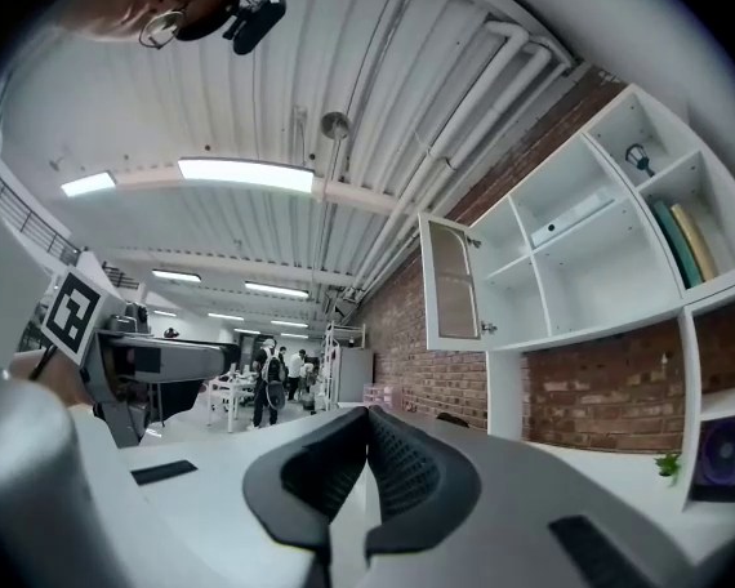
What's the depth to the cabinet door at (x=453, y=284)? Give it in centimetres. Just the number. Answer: 81.8
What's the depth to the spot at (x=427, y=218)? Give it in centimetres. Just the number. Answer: 93.1
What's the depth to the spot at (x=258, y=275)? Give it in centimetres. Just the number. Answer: 389.0
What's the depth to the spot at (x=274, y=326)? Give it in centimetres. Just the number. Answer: 493.4
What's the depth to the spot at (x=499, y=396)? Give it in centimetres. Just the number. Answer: 71.3
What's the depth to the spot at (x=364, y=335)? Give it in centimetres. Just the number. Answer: 388.6
